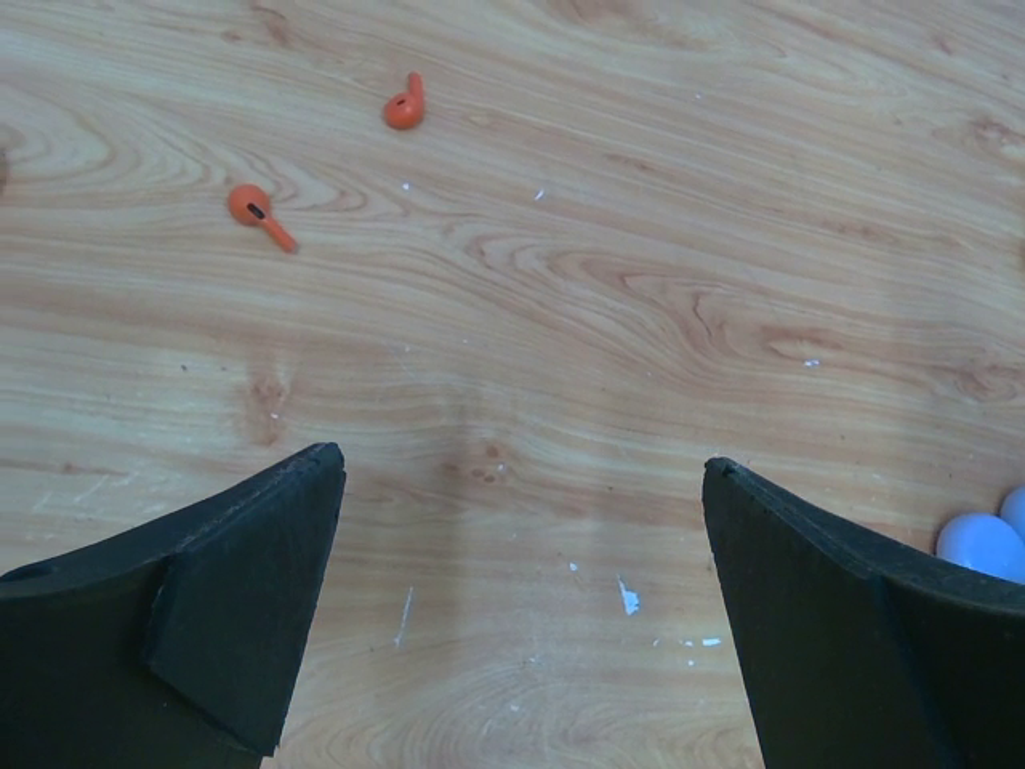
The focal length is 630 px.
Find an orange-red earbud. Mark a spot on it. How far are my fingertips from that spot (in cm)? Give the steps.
Where the fingertips would meet: pixel (519, 468), depth ≈ 14.9 cm
Orange-red earbud: pixel (247, 201), depth ≈ 25.3 cm
Forward = object depth - fingertip depth = 25.3 - 14.9 = 10.4 cm
Right of the fingertips ≈ -11.1 cm
Down from the fingertips ≈ -9.6 cm
Total distance = √(forward² + right² + down²) = √(10.4² + (-11.1)² + (-9.6)²) = 18.0 cm
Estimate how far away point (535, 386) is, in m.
0.277
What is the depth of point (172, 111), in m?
0.262
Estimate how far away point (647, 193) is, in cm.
32.3
